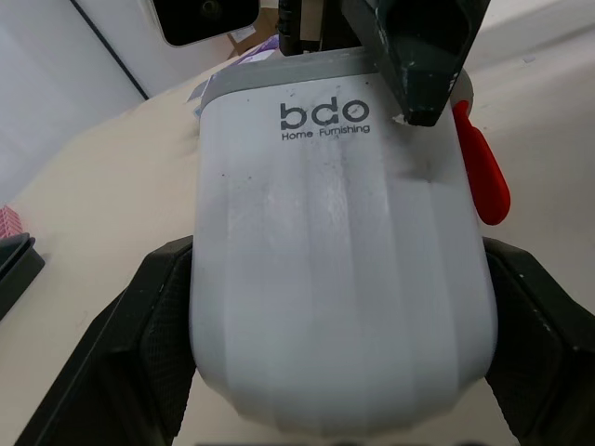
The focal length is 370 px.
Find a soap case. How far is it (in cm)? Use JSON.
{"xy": [338, 269], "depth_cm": 6.5}
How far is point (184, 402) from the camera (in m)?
0.075
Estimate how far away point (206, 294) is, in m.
0.069
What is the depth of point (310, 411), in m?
0.063
